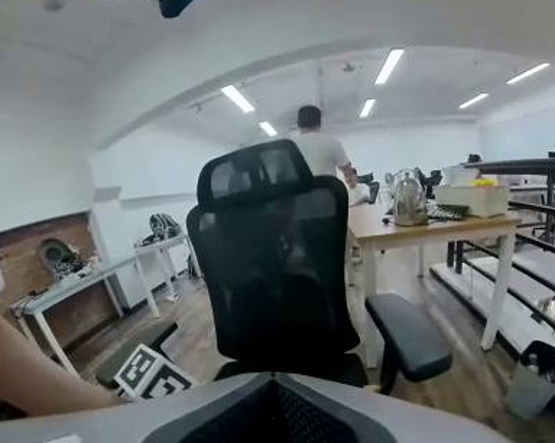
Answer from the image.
Q: What is the depth value of the spot at pixel (114, 130)? Use m.
A: 2.07 m
Q: Depth estimate for the spot at pixel (327, 74), please. Use m.
A: 4.18 m
Q: Compare the depth of the spot at pixel (401, 185) and the spot at pixel (265, 81). Which is farther?
A: The spot at pixel (265, 81)
Q: How far from the camera would you say the spot at pixel (119, 205) is? Use m.
A: 2.57 m
Q: Which of the spot at pixel (353, 287) and the spot at pixel (292, 80) is the camera farther from?
A: The spot at pixel (292, 80)
Q: Say how far the spot at pixel (119, 205) is from the spot at pixel (401, 185). Use m.
A: 3.11 m
